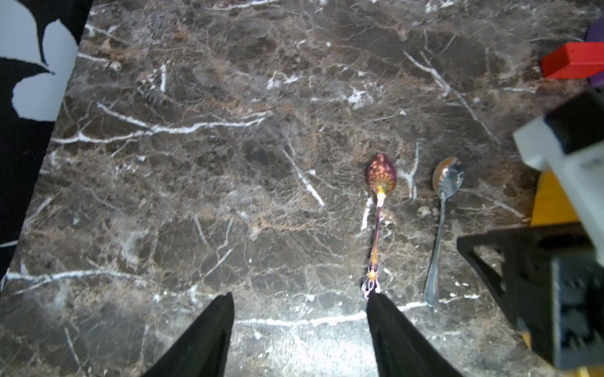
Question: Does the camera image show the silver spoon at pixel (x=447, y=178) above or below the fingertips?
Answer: above

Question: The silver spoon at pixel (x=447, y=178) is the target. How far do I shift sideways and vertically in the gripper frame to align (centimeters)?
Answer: right by 18.4 cm, then down by 2.4 cm

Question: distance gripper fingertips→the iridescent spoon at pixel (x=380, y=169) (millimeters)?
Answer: 203 mm

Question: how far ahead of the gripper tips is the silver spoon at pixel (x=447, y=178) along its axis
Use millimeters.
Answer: 170 mm

